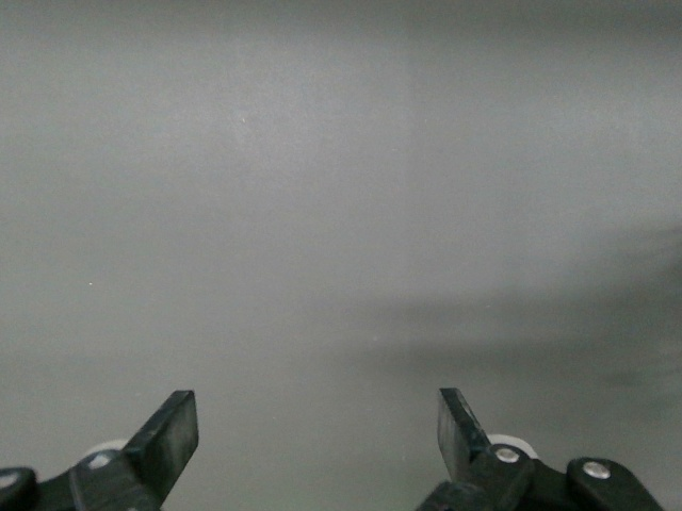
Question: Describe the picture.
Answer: Two black gripper fingers with metal screws reach in from the bottom edge over a plain, empty grey surface with a dark blurry shadow or reflection on the right.

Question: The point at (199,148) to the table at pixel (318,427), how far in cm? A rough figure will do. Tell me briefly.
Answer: Estimated: 41 cm.

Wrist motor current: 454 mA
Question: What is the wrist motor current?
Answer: The wrist motor current is 454 mA.

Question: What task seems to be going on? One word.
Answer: Unclear

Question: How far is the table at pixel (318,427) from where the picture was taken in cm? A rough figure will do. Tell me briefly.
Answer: That's 58 cm.

